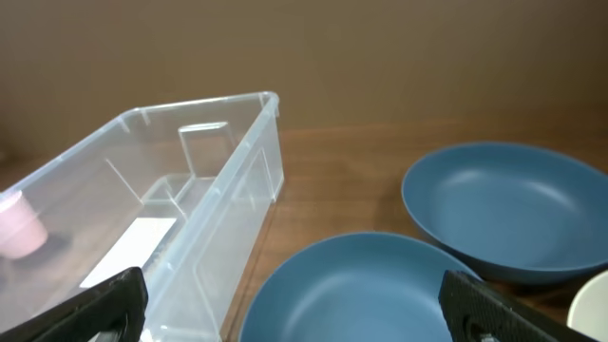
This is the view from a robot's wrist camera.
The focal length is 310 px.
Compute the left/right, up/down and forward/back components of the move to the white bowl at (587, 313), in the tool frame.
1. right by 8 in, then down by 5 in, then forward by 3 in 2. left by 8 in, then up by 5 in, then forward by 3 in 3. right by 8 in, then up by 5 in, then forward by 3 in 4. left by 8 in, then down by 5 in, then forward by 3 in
1
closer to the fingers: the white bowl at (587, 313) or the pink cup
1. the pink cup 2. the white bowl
2
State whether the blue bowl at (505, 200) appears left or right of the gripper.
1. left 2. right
2
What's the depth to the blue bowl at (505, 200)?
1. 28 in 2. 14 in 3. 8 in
2
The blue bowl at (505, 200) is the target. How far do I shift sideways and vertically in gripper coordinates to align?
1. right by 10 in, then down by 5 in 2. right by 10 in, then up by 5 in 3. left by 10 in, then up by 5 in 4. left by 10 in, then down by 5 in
1
